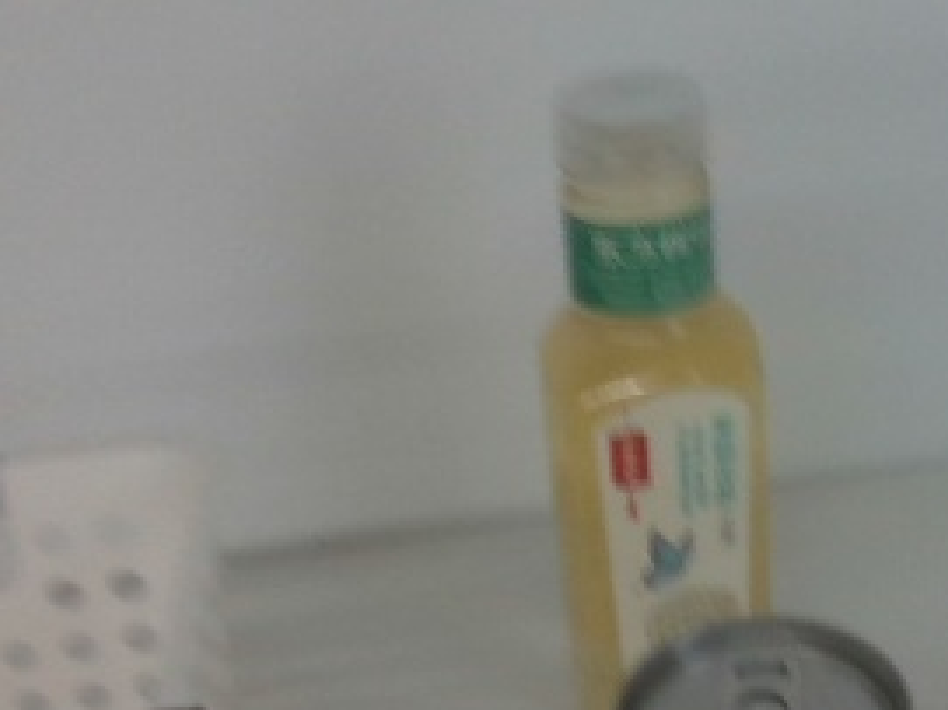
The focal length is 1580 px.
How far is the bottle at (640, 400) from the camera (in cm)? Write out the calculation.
Real span ≈ 6.1 cm
Edges: (546, 409), (761, 389)
Span in the image = √((761 - 546)² + (409 - 389)²) = 216 px
Depth = focal length · real span / span in the image = 1580 · 6.1 / 216 = 44.6 cm
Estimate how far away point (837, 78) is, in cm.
55.6
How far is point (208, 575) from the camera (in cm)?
38.7
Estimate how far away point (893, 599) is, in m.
0.557
